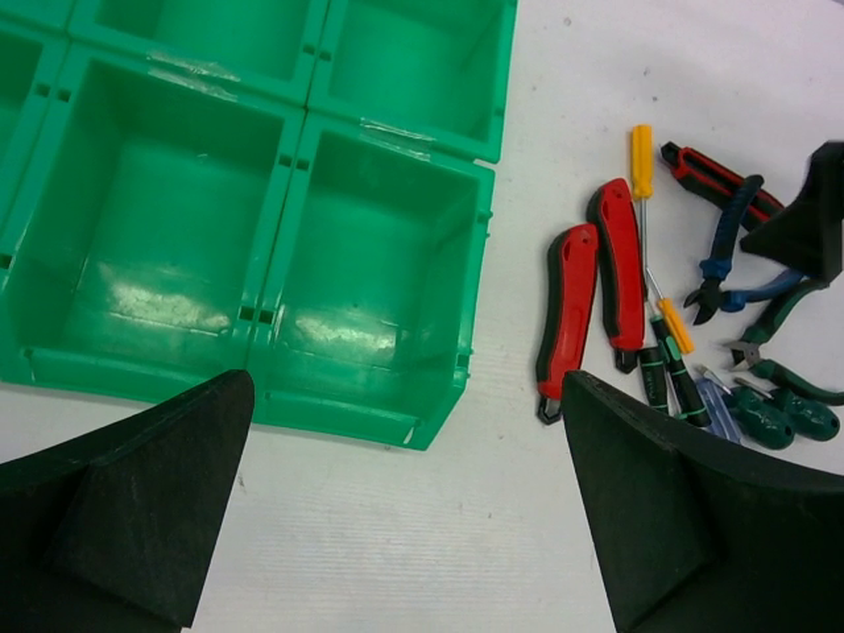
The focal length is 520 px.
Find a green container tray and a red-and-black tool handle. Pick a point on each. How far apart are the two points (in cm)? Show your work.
Green container tray: at (417, 69), depth ≈ 40.2 cm
Red-and-black tool handle: at (572, 253), depth ≈ 39.8 cm
Gap across the image ≈ 18.9 cm
Depth gap = 40.2 - 39.8 = 0.4 cm
Distance = √(gap across the image² + depth gap²) = √(18.9² + 0.4²) = 18.9 cm
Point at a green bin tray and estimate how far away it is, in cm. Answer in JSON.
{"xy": [136, 240], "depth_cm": 32.1}
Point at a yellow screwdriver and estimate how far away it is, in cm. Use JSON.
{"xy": [642, 135], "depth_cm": 44.9}
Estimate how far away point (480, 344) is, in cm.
38.7
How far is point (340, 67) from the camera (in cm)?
38.1
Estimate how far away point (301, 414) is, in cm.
30.3
